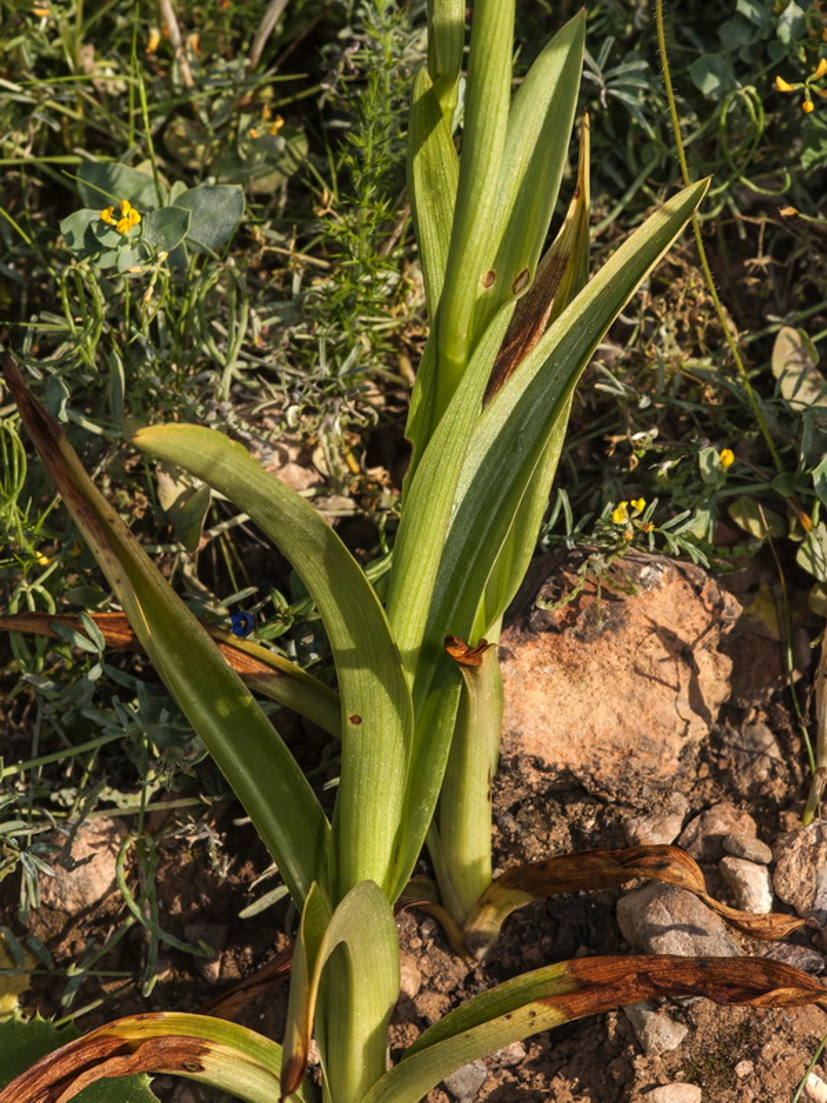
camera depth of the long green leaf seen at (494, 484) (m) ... 0.462
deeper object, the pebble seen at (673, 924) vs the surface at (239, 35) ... surface at (239, 35)
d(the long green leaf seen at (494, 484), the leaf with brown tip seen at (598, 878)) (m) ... 0.125
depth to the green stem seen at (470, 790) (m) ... 0.484
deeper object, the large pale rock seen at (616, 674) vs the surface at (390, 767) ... large pale rock seen at (616, 674)
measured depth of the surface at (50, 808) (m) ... 0.546
